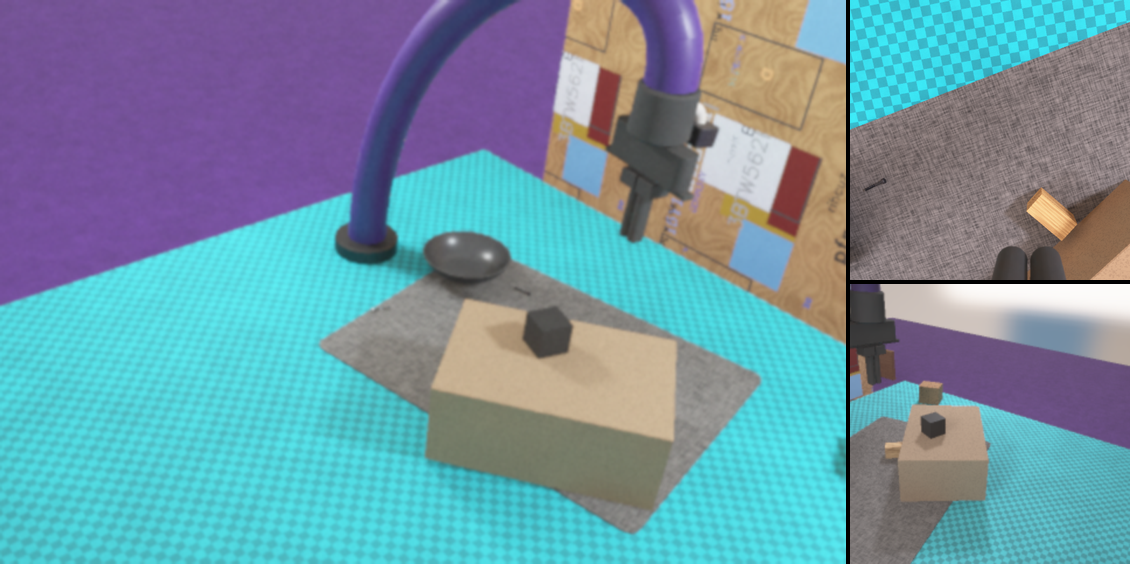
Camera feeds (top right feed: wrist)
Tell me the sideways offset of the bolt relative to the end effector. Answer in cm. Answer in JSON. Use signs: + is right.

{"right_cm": -15.0}

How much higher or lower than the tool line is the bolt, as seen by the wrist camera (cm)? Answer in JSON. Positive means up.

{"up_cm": 0.4}

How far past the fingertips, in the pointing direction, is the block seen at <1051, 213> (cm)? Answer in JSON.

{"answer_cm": 14.7}

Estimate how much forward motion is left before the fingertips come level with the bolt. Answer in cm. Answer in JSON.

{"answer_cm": 17.2}

